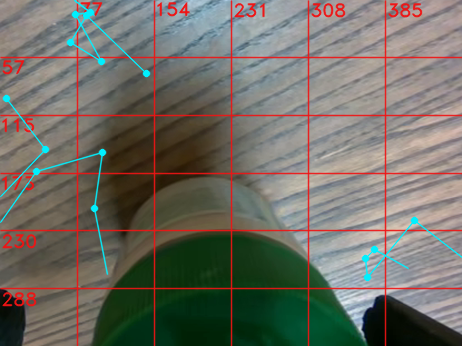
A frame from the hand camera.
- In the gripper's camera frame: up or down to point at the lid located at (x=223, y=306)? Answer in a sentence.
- In the wrist camera image, pointing straight at the lid located at (x=223, y=306) requires the gripper to move up.
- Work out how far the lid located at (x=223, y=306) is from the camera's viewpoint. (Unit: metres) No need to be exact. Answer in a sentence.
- In camera coordinates, the lid located at (x=223, y=306) has a depth of 0.07 m.
